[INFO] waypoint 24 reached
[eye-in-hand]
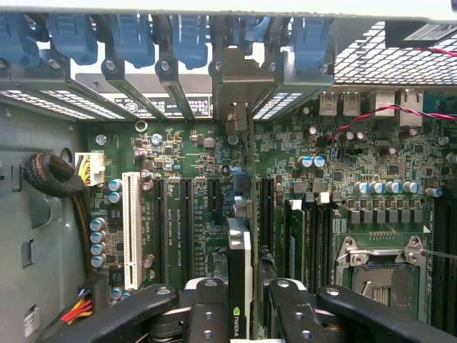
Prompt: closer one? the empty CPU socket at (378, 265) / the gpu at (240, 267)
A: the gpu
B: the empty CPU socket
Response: A

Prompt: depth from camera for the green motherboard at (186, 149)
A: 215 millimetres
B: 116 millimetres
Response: A

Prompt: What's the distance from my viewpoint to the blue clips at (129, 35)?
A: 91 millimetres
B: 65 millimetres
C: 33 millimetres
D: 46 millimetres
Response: A

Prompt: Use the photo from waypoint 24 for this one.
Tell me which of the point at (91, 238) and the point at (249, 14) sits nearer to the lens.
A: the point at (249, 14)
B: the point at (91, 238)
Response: A

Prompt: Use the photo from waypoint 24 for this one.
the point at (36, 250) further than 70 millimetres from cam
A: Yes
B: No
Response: A

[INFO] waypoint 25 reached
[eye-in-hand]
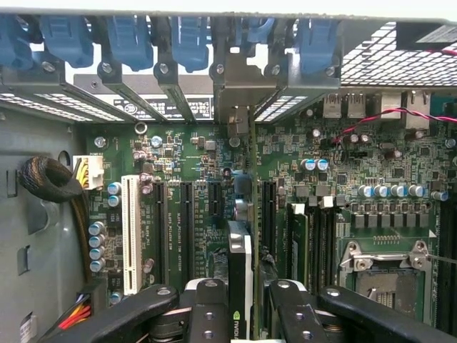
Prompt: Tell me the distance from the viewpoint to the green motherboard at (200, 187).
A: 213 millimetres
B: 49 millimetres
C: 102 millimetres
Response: A

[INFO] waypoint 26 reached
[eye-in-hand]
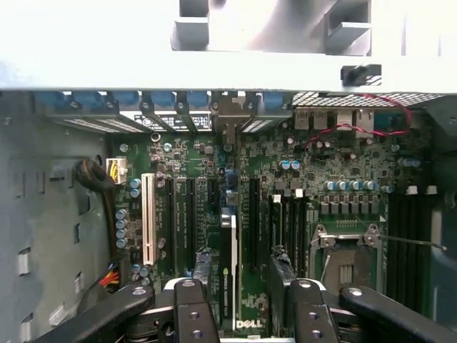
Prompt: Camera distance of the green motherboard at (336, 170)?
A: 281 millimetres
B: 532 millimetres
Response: A

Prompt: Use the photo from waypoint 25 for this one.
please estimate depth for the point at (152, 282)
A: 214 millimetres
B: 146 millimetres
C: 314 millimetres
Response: A

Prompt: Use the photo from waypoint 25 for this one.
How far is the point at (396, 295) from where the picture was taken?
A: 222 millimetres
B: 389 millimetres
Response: A

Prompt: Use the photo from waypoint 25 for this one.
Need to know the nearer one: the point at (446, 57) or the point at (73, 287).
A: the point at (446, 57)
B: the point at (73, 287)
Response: A

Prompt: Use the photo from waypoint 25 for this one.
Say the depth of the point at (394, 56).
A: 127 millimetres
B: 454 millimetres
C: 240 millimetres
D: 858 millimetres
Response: A

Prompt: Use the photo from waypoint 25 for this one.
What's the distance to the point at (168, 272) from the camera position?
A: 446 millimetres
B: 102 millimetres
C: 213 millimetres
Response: C

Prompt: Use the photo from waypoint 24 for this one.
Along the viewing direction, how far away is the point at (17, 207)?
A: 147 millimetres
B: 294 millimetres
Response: A

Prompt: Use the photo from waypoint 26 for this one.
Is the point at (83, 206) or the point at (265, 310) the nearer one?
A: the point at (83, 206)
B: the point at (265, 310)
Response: A

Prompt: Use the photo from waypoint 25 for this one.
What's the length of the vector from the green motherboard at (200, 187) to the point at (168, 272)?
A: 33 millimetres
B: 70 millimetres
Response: B

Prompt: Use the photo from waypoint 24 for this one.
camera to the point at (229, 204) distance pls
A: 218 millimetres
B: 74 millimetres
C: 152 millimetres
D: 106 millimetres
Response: A

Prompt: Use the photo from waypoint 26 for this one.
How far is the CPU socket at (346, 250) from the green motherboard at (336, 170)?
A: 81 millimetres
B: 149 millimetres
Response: A

